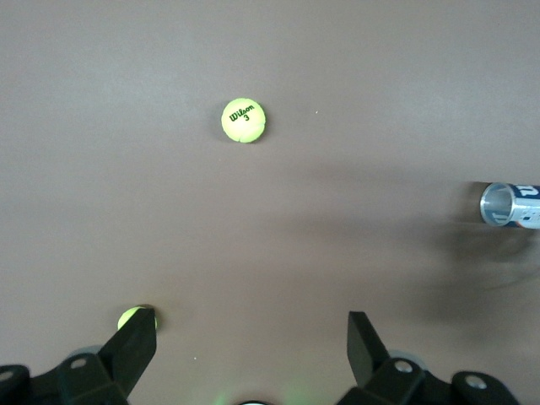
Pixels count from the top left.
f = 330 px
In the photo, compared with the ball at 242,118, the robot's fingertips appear lower.
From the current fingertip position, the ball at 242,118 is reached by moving 35 mm left, 164 mm up and 342 mm forward.
